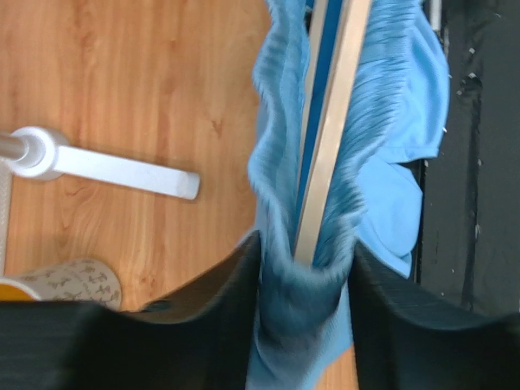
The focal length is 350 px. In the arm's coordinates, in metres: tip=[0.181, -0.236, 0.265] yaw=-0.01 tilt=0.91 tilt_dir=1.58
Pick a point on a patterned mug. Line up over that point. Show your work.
Patterned mug: pixel (80, 279)
Spot straight below the gripper: (304, 243)
Gap right in the picture ~ -0.223 m
Gap up in the picture ~ -0.055 m
Picture right, in the arm's axes = (cos(yaw), sin(yaw)) = (cos(-0.01), sin(-0.01)) = (1.000, -0.010)
Picture up, in the arm's axes = (-sin(yaw), cos(yaw)) = (0.010, 1.000)
Move = gap right * picture right + gap up * picture up = -0.223 * (1.000, -0.010) + (-0.055) * (0.010, 1.000) = (-0.224, -0.053) m
Goal = tip + move = (0.181, -0.236) + (-0.224, -0.053) = (-0.043, -0.289) m
Length of the move = sqrt((-0.224)**2 + (-0.053)**2) = 0.230 m
Lined up to begin with (within 0.02 m)? 0.230 >= 0.02, so no
